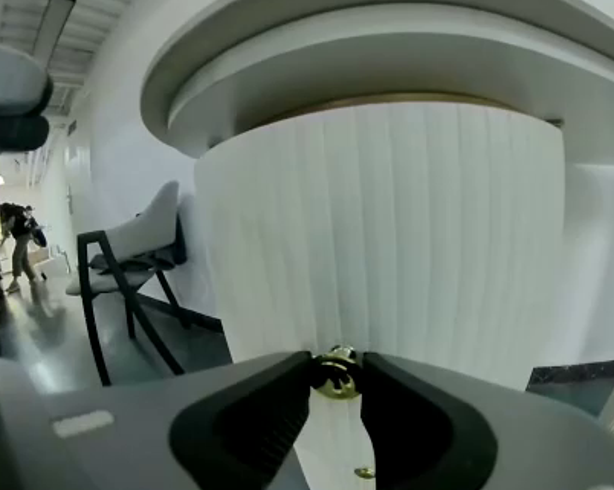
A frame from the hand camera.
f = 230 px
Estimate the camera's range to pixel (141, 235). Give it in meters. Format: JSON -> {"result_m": 0.759}
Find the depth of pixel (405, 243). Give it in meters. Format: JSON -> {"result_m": 0.094}
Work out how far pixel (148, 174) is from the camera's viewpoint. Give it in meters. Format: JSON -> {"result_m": 1.187}
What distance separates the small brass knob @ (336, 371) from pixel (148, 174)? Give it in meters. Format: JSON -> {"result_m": 1.502}
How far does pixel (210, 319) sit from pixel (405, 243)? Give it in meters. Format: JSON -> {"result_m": 1.265}
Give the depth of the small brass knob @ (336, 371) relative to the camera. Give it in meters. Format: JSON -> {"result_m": 0.097}
